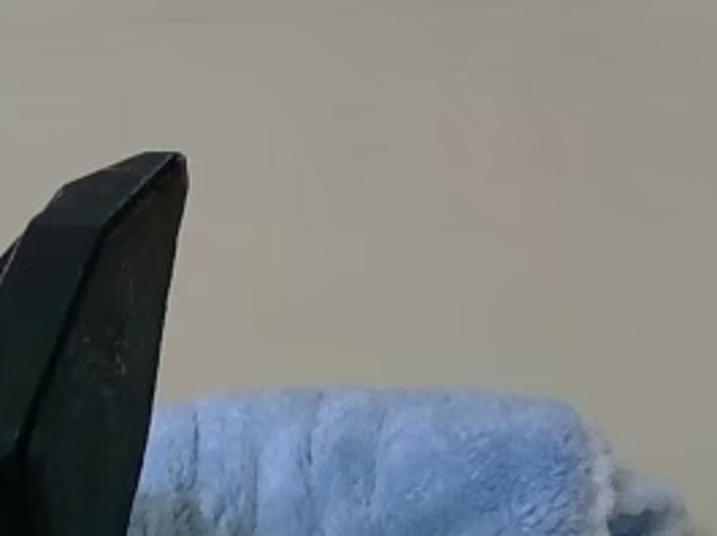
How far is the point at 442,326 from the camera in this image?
0.279m

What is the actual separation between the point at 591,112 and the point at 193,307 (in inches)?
5.70

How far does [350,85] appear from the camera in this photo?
0.382 m

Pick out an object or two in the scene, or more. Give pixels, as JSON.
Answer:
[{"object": "rag", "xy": [344, 515]}]

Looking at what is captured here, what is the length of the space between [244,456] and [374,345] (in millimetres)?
90

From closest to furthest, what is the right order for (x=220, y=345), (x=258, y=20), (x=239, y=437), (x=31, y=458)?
(x=31, y=458) < (x=239, y=437) < (x=220, y=345) < (x=258, y=20)

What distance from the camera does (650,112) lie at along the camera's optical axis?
343 mm

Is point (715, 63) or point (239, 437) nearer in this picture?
point (239, 437)

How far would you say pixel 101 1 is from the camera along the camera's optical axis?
1.519 feet

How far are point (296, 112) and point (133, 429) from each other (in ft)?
0.908

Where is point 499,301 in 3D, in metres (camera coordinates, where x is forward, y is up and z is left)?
(0.284, -0.008, -0.037)

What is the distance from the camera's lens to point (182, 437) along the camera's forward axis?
0.196 metres

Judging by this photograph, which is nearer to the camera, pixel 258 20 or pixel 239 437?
pixel 239 437

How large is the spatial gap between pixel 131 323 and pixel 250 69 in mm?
311

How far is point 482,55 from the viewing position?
38.6 cm

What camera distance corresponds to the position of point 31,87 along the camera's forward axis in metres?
0.409

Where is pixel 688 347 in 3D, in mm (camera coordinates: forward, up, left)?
(263, -19, -81)

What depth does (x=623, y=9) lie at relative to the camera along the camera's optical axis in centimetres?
40.3
